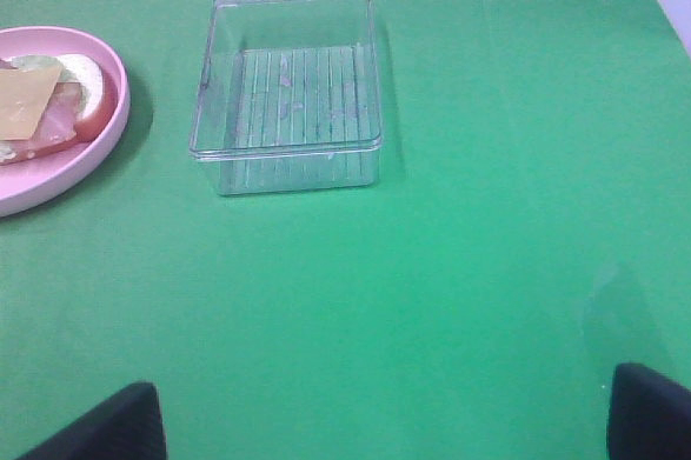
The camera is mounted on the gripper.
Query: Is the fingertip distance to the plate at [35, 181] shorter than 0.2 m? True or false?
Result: false
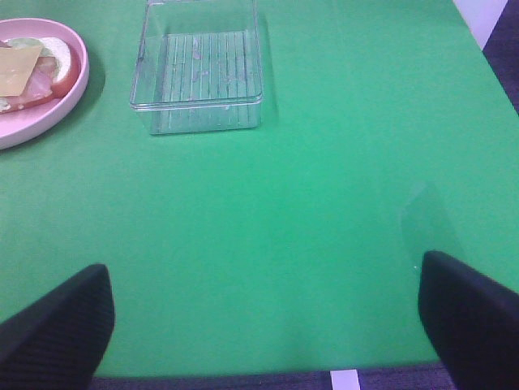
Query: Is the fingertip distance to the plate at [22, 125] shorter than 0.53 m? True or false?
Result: true
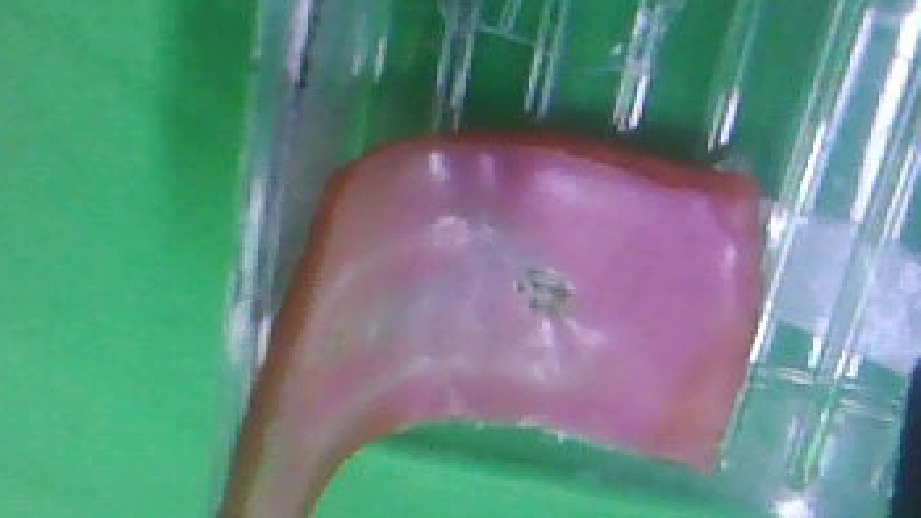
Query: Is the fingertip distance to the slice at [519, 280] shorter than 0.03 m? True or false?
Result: false
